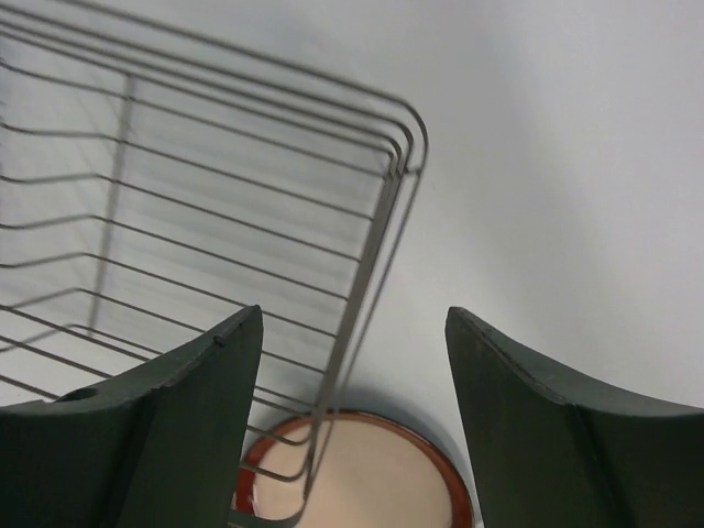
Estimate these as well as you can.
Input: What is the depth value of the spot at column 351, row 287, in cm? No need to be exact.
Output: Somewhere near 33 cm.
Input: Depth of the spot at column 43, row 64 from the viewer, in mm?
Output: Around 325 mm.
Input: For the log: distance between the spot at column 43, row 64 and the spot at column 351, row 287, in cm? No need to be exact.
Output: It comes to 29 cm.
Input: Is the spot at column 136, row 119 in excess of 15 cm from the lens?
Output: yes
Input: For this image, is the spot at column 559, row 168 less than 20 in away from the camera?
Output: yes
